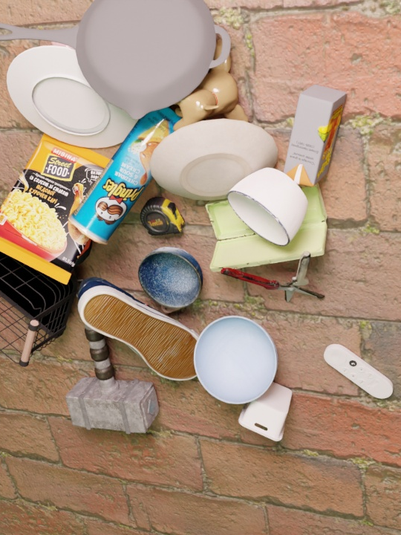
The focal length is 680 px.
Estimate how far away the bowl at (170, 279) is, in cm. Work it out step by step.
Opposite edges: (170, 247), (170, 312)
Actual size across the line of sight ≈ 11.2 cm
Size in the image = 312 − 247 = 65 px
Depth = focal length × actual size ÷ size in the image = 680 × 11.2 ÷ 65 = 117.2 cm
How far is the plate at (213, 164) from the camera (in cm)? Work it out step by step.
Opposite edges: (150, 159), (277, 159)
Actual size across the line of sight ≈ 18.6 cm
Size in the image = 277 − 150 = 127 px
Depth = focal length × actual size ÷ size in the image = 680 × 18.6 ÷ 127 = 99.6 cm
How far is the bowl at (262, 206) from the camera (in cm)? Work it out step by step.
Opposite edges: (236, 183), (298, 230)
Actual size across the line of sight ≈ 11.2 cm
Size in the image = √((298 − 236)² + (230 − 183)²) = 78 px
Depth = focal length × actual size ÷ size in the image = 680 × 11.2 ÷ 78 = 97.6 cm
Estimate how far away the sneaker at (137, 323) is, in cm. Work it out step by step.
Opposite edges: (77, 293), (195, 368)
Actual size across the line of sight ≈ 25.4 cm
Size in the image = √((195 − 77)² + (368 − 293)²) = 140 px
Depth = focal length × actual size ÷ size in the image = 680 × 25.4 ÷ 140 = 123.4 cm
